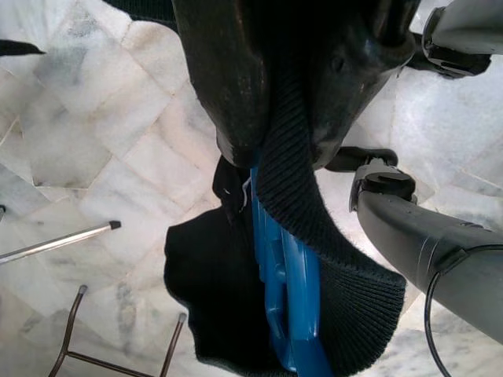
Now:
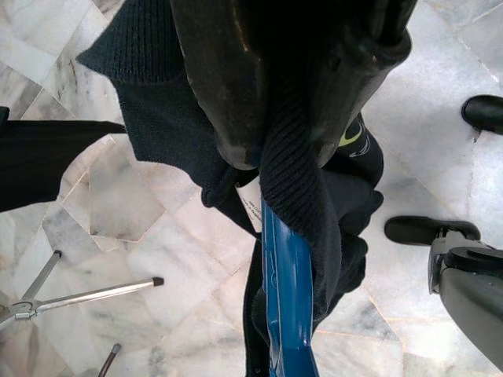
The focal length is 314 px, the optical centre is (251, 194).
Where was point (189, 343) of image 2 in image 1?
[153, 276]
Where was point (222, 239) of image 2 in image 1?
[173, 180]
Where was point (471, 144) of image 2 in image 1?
[395, 80]
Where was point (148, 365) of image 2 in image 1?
[116, 299]
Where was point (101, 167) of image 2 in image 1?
[33, 114]
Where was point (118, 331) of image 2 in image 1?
[81, 274]
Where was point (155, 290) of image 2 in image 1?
[113, 233]
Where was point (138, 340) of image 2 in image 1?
[103, 279]
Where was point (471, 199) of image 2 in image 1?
[393, 129]
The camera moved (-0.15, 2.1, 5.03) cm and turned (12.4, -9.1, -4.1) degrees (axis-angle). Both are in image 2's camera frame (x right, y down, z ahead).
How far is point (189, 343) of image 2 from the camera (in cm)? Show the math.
Match in image 1: (153, 276)
Lens distortion: small
With the camera's turn undone = (153, 276) rotated by (-12.4, 9.1, 4.1) degrees = (192, 343)
Disparity in x = 192 - 189 = 3 px, too small to triangulate
Depth: about 100.9 cm
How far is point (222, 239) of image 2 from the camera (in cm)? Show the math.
Match in image 1: (173, 180)
Lens distortion: small
With the camera's turn undone = (173, 180) rotated by (-12.4, 9.1, 4.1) degrees = (223, 244)
Disparity in y = 244 - 239 = 5 px, too small to triangulate
Depth: about 91.7 cm
